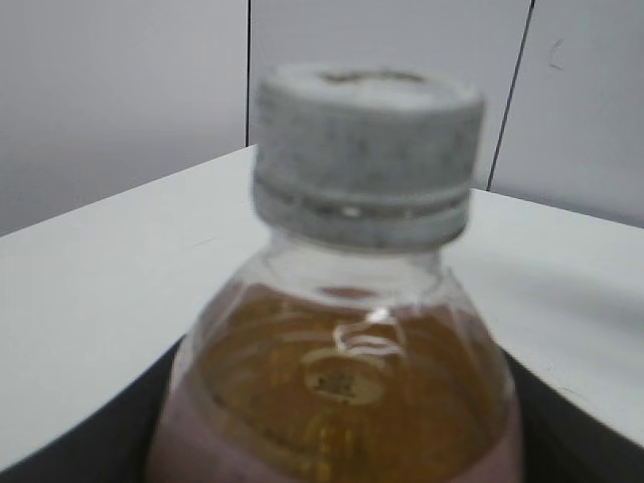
Does the gap between the lens and the surface at (599, 240) exceed 10 inches? Write 1 for yes and 0 for no. 1
Does the gap between the lens and the surface at (510, 79) exceed 10 inches? Write 1 for yes and 0 for no. 1
Does the gap between the lens and the surface at (41, 201) exceed 48 inches? Write 1 for yes and 0 for no. 0
Does the gap between the lens and the surface at (7, 58) exceed 9 inches? Write 1 for yes and 0 for no. 1
